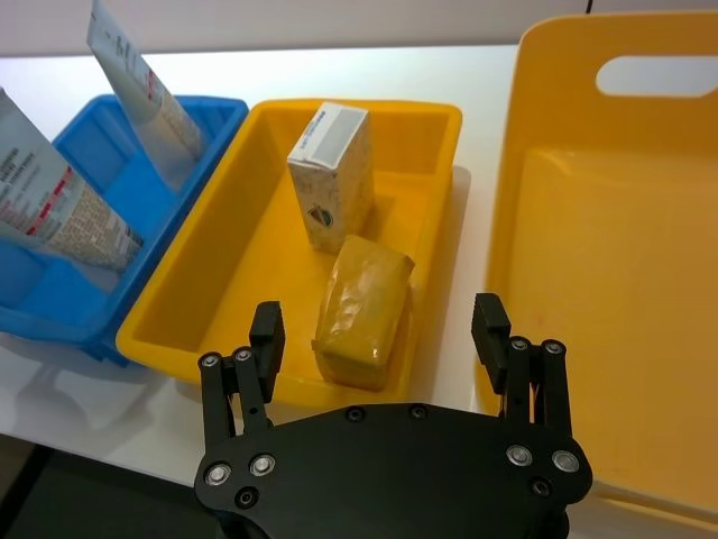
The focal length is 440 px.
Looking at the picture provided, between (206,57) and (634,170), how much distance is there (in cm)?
52.0

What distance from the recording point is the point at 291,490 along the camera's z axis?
0.10m

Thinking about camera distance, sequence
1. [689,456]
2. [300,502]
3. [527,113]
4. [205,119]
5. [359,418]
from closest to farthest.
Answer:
[300,502] < [359,418] < [689,456] < [527,113] < [205,119]

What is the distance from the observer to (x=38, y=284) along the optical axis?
397mm

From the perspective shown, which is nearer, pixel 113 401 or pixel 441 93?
pixel 113 401

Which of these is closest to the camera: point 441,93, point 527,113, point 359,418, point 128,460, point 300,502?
point 300,502

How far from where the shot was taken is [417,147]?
0.38 m

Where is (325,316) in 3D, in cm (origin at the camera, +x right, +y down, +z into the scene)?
(-1.7, 2.3, 21.3)

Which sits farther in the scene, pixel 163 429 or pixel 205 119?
pixel 205 119

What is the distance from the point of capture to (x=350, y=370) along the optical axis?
0.22 meters

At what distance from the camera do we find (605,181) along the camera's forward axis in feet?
1.23

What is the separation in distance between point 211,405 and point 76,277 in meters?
0.33

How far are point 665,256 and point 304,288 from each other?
27.7cm

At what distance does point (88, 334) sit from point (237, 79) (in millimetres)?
387

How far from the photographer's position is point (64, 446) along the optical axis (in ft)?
1.02

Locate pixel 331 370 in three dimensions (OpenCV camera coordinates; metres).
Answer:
(-0.015, 0.051, 0.224)

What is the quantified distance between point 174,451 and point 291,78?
16.55 inches

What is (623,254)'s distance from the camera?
33.4 centimetres

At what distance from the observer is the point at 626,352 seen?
0.29m

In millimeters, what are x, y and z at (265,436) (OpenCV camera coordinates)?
(-25, 44, 114)

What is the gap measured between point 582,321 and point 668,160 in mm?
170

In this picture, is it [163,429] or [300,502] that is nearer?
[300,502]

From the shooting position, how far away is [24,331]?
0.28 meters
